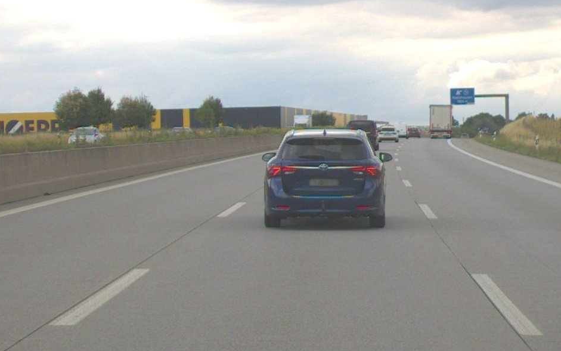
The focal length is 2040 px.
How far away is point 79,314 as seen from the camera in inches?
637

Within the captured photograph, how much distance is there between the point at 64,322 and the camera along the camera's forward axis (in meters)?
15.5

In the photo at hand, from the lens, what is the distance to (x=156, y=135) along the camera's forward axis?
71.3 meters

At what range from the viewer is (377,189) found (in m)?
27.6

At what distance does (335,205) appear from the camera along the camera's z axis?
90.2 ft

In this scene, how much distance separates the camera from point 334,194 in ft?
90.6

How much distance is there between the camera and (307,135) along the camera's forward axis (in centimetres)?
2827
